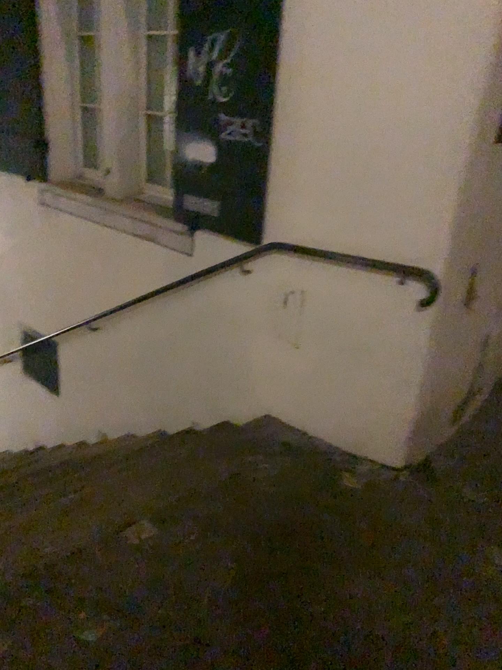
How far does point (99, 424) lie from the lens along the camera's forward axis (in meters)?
4.12

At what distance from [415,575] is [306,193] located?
1.53 m

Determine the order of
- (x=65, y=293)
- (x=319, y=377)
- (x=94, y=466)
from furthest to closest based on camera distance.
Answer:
(x=65, y=293) → (x=94, y=466) → (x=319, y=377)

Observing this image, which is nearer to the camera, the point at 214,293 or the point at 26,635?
the point at 26,635

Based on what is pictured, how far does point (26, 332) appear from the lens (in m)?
4.79

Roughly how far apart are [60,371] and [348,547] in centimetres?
318

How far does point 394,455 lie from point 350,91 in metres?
1.48

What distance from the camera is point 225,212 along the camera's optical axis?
2693mm

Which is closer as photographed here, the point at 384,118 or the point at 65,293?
the point at 384,118

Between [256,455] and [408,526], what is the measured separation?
2.34ft

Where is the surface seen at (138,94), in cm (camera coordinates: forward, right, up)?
(324, -65, 136)

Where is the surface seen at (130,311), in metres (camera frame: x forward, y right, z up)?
(3.56, -0.77, 0.10)

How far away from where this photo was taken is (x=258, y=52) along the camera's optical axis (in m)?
2.35

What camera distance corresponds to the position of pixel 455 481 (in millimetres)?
2270

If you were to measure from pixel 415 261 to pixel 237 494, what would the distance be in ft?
3.70

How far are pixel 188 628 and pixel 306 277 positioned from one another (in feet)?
4.86

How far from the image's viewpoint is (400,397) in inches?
89.7

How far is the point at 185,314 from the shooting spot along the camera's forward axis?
3.18 metres

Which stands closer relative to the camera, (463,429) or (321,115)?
(321,115)

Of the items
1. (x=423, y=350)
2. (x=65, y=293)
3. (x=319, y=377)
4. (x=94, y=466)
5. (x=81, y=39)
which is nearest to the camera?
(x=423, y=350)

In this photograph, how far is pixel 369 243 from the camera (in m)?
2.24

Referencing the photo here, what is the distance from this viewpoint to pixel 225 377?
120 inches

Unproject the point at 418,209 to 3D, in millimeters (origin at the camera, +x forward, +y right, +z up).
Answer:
(2047, 621, 436)
